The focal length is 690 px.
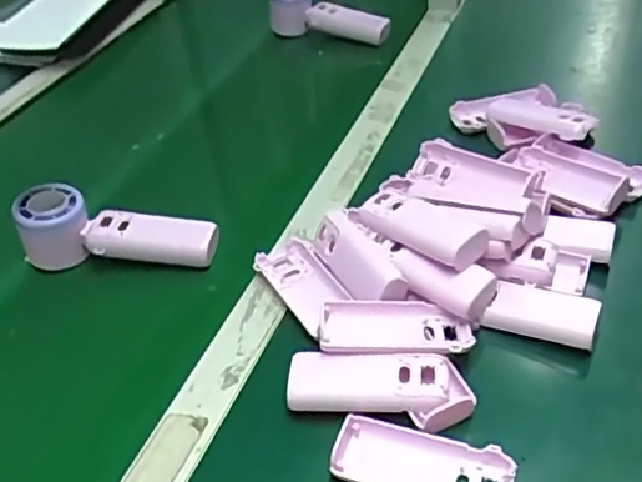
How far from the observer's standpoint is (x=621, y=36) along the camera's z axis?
82.7 cm

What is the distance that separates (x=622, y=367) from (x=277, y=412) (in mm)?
243

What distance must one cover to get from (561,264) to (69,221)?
40.1cm

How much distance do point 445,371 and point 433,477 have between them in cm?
6.9

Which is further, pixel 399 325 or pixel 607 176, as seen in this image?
pixel 607 176

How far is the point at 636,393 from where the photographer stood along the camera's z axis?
0.47 metres

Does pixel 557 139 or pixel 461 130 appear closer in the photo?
pixel 557 139

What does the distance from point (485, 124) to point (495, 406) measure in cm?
32.5

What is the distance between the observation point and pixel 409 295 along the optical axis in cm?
51.0

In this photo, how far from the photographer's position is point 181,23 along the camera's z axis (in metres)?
1.15

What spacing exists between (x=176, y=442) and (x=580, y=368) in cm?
27.9

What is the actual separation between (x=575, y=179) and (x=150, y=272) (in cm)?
37.9

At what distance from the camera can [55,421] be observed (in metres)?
0.62

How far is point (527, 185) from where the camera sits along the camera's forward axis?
555 millimetres

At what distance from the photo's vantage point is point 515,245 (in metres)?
0.51

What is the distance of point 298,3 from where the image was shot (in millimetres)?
883

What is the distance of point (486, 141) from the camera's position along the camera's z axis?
0.70 meters

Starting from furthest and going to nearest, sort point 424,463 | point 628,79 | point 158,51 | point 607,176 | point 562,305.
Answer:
point 158,51 → point 628,79 → point 607,176 → point 562,305 → point 424,463

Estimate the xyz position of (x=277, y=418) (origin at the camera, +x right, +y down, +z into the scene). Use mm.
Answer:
(-30, 121, 475)

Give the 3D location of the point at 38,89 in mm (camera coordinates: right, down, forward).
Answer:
(-347, -186, 871)

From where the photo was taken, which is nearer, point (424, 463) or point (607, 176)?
point (424, 463)

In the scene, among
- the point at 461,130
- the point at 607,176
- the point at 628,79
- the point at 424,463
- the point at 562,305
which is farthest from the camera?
the point at 628,79

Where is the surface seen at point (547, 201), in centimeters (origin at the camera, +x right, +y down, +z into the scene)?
(19.2, -3.3, 58.0)
